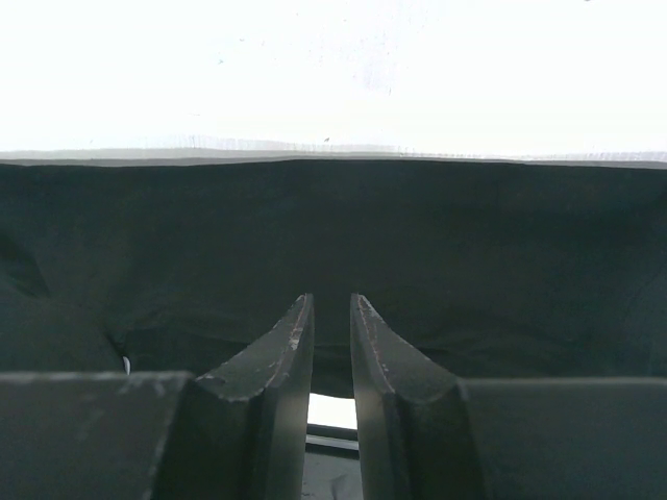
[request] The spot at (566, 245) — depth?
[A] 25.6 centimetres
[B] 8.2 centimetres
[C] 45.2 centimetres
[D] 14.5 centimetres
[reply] [A] 25.6 centimetres
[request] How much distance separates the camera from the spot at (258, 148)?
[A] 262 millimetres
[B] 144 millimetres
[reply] [A] 262 millimetres
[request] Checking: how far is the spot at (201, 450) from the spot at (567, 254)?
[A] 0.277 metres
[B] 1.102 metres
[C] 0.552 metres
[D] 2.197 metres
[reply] [A] 0.277 metres
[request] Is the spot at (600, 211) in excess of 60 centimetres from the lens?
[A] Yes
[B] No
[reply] [B] No
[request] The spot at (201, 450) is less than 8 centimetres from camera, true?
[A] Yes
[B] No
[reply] [A] Yes
